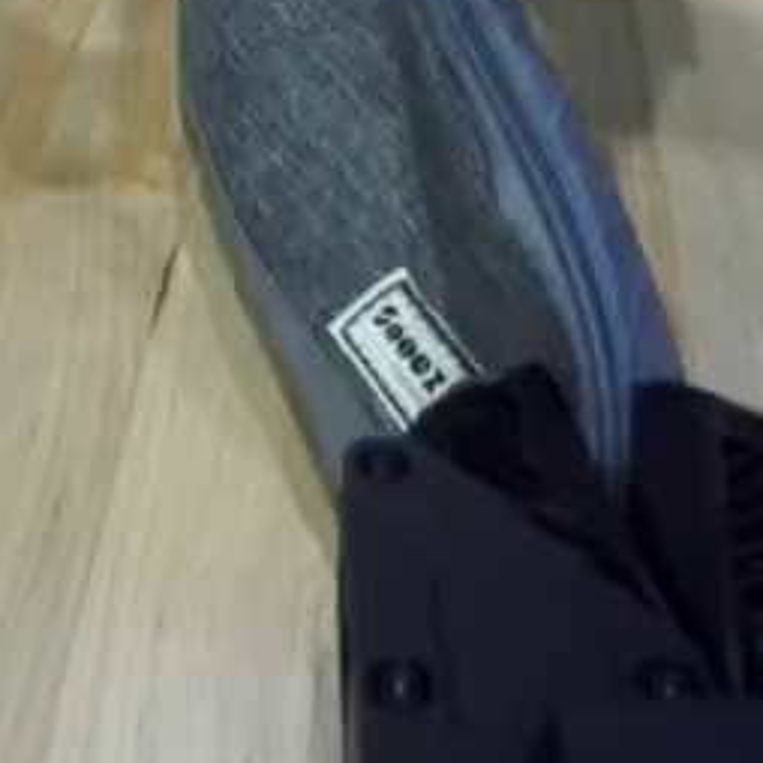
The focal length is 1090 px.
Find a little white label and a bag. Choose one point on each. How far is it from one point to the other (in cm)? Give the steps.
Little white label: pixel (416, 352), depth ≈ 22.3 cm
Bag: pixel (404, 214), depth ≈ 23.1 cm
Gap across the image ≈ 2.9 cm
Depth gap = 23.1 − 22.3 = 0.8 cm
Straight-line distance = √(gap across the image² + depth gap²) = √(2.9² + 0.8²) = 3.0 cm
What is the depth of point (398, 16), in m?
0.234
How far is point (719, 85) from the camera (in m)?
0.340
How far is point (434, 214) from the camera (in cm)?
22.5
